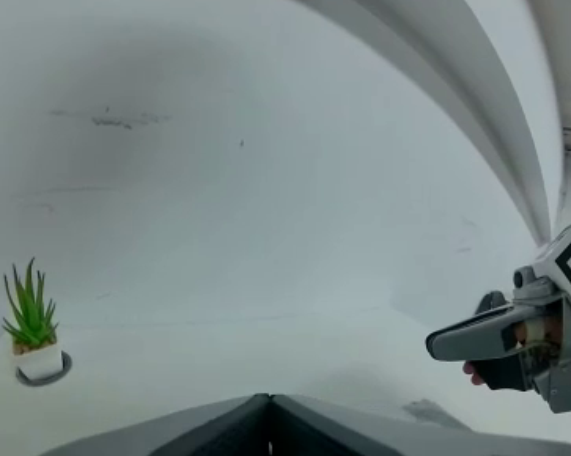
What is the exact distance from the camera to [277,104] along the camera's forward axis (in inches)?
14.69

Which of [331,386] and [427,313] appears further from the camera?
[427,313]

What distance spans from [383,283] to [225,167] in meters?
0.465

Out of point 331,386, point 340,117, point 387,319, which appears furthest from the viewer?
point 387,319

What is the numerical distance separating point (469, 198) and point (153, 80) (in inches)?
38.42

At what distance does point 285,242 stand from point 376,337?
0.256 m

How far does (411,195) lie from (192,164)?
51.0cm

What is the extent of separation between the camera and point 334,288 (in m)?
0.487

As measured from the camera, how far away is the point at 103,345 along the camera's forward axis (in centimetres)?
23.7

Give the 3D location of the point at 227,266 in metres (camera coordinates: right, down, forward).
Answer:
(-0.092, 0.059, 0.363)

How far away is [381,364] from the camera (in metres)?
0.326

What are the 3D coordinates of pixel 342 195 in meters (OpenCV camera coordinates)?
(0.108, -0.063, 0.460)

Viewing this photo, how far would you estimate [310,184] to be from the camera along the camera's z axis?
1.382 feet

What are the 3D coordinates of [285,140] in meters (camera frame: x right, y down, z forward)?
(0.001, -0.142, 0.387)

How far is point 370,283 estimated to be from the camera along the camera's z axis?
548 mm

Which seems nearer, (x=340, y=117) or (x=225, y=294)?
(x=225, y=294)

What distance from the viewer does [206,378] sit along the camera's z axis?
0.753ft

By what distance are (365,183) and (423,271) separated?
388mm

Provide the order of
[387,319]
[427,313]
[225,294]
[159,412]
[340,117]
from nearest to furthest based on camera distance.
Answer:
[159,412], [225,294], [340,117], [387,319], [427,313]

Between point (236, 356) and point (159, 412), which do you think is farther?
point (236, 356)

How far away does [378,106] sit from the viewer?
48.1 centimetres

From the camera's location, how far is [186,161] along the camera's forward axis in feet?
1.039

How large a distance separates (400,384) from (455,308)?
0.875 meters
